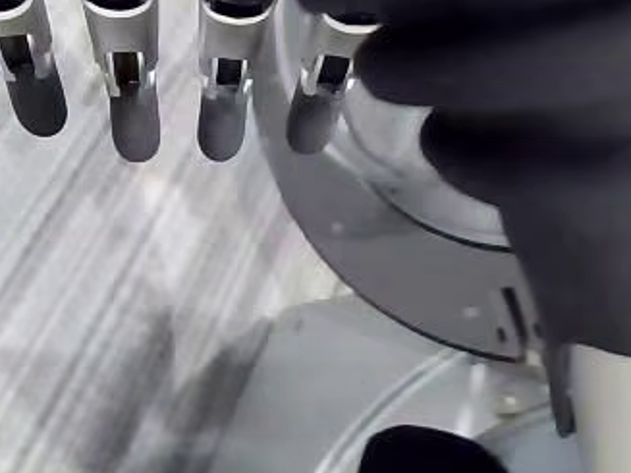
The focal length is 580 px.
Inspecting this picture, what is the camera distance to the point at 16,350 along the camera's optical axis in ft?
1.761

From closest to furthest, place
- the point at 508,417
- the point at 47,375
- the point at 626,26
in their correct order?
1. the point at 626,26
2. the point at 508,417
3. the point at 47,375

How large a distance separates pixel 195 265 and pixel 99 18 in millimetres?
535

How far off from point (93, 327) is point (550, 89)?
1.959 ft

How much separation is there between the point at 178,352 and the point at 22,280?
0.181 meters

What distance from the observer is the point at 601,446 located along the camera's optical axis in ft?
0.233

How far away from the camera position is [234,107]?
17.0 cm

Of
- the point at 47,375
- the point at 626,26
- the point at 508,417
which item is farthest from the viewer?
the point at 47,375

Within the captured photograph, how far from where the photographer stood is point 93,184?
2.003 feet

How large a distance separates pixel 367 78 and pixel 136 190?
0.614 m

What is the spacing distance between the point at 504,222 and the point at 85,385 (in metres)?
0.584

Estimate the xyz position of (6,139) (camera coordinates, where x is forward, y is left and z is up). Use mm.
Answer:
(567, 318, 99)

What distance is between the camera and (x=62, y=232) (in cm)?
58.2

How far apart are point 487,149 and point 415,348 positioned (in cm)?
45.7

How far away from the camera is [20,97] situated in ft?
0.493

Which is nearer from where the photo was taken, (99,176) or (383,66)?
(383,66)

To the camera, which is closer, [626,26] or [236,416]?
[626,26]

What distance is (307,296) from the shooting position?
2.441 feet

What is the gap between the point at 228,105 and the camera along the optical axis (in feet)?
0.553

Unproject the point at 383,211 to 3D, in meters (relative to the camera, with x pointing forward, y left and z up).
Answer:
(0.446, -0.049, 0.019)

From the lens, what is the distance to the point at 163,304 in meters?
0.631

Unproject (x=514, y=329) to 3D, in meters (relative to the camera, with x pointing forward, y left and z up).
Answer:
(0.398, -0.127, -0.060)

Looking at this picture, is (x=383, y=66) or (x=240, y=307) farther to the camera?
(x=240, y=307)
